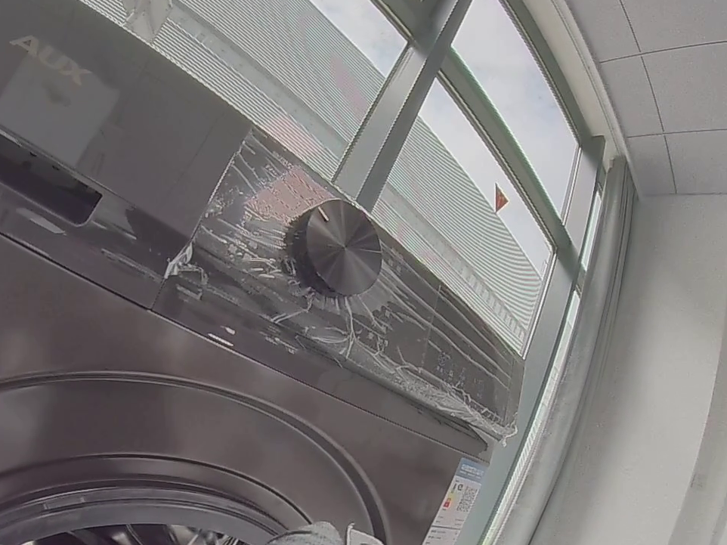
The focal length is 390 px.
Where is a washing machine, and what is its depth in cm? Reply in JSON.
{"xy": [60, 340], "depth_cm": 16.3}
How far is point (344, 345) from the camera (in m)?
0.248
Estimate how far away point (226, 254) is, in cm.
19.4
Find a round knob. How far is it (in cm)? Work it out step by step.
Location: (332, 239)
Edges: (315, 207), (359, 293)
Size in pixels = √((359 − 315)² + (293 − 207)²) = 97 px
Real size ≈ 5.6 cm
Depth = focal length × real size ÷ size in pixels = 390 × 5.6 ÷ 97 = 22.5 cm
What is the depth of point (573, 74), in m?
1.839
